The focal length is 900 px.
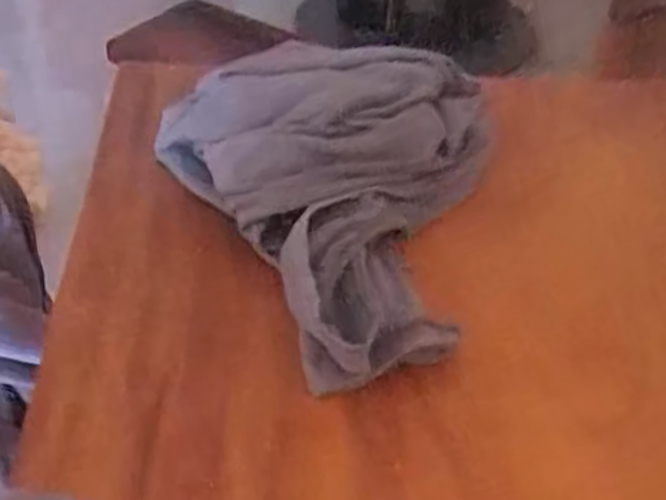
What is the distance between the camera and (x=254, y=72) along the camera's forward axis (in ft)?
3.24

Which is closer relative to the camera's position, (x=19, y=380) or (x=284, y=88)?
(x=284, y=88)

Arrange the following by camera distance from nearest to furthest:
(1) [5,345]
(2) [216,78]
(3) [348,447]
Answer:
1. (3) [348,447]
2. (2) [216,78]
3. (1) [5,345]

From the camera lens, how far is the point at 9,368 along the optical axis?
1.10 m

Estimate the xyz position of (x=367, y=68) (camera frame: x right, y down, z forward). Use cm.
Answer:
(3.7, -20.0, 99.5)

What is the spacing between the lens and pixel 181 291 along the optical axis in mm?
918

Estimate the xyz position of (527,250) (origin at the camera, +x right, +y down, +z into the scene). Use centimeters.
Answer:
(20.1, 0.0, 94.0)

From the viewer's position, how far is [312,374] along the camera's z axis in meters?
0.77

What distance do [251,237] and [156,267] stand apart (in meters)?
0.13

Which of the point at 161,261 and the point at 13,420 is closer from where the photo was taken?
the point at 161,261

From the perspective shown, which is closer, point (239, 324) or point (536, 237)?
point (239, 324)

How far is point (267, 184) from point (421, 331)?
23.9 centimetres

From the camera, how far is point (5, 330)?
3.615 ft

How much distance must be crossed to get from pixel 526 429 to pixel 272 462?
21.3 cm

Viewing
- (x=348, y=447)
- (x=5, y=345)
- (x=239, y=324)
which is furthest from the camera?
(x=5, y=345)

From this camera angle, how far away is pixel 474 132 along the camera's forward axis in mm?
1041

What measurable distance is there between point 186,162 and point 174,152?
0.061ft

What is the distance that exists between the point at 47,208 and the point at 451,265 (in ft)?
2.59

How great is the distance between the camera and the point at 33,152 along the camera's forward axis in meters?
1.42

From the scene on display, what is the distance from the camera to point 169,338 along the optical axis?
88.3 centimetres

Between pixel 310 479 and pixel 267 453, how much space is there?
0.04 m

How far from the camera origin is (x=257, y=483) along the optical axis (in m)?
0.71

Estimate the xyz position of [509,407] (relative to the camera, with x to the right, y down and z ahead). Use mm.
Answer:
(149, 133, 762)
